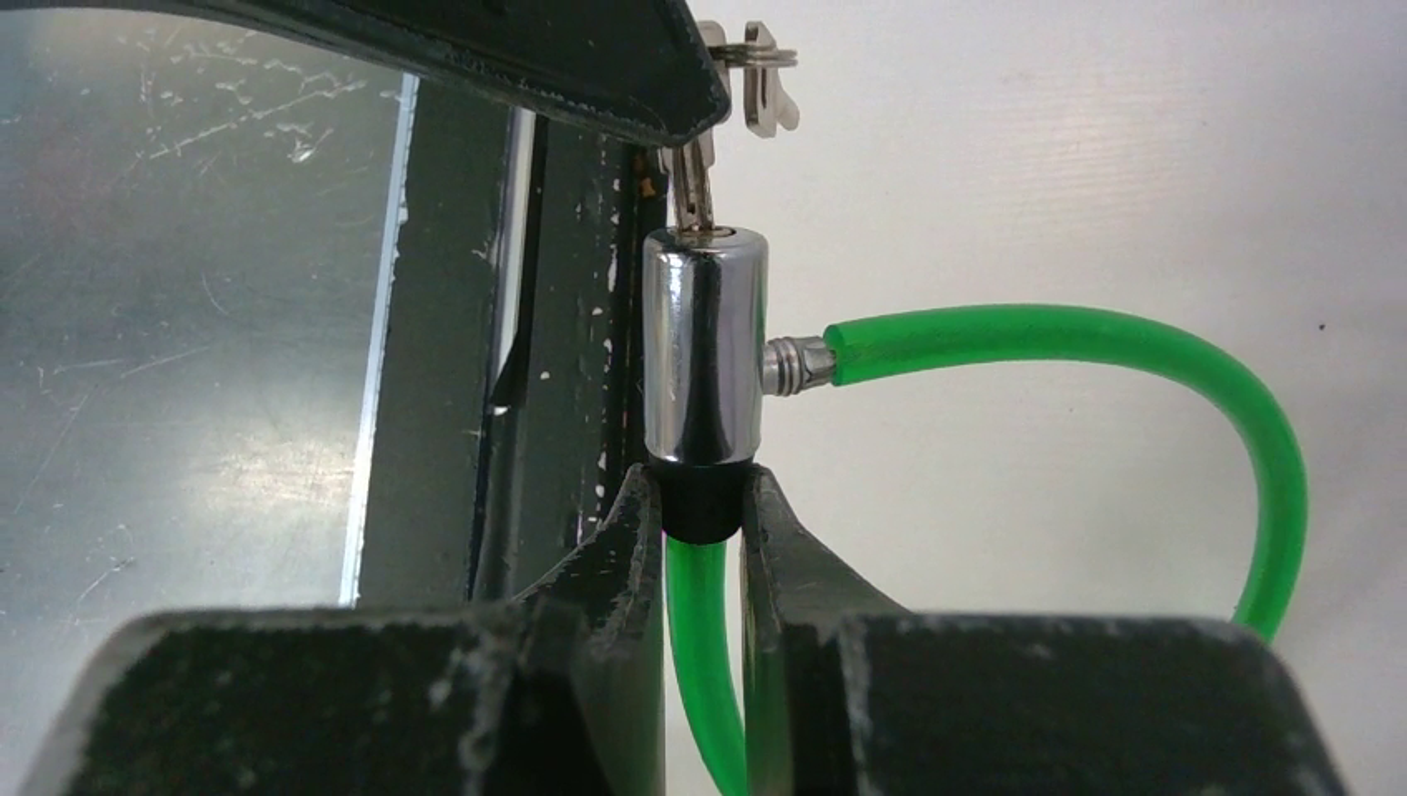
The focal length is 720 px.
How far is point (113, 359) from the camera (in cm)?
39.2
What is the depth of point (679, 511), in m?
0.131
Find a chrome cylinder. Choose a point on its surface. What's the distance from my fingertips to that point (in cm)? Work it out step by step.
Where the fingertips would meet: at (706, 485), depth: about 14.9 cm
Chrome cylinder: at (705, 266), depth: about 11.4 cm
Forward = object depth - fingertip depth = 11.4 - 14.9 = -3.5 cm
Right of the fingertips: about 0.0 cm
Down from the fingertips: about -3.9 cm
Distance = sqrt(forward^2 + right^2 + down^2) = sqrt((-3.5)^2 + 0.0^2 + (-3.9)^2) = 5.2 cm
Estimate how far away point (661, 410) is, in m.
0.125
